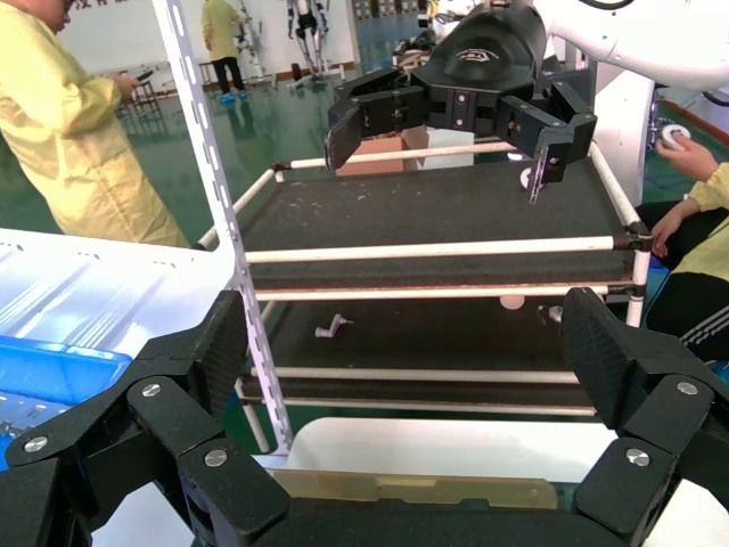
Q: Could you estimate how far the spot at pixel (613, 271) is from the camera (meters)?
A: 1.134 metres
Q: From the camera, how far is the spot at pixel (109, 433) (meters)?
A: 0.104 metres
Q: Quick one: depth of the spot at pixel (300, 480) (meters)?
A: 0.672 metres
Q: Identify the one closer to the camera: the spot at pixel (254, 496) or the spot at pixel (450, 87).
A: the spot at pixel (254, 496)
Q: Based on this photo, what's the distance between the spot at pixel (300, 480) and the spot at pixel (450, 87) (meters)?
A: 0.555 metres
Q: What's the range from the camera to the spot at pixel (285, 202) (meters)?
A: 1.673 metres
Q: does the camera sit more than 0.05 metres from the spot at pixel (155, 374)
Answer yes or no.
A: yes
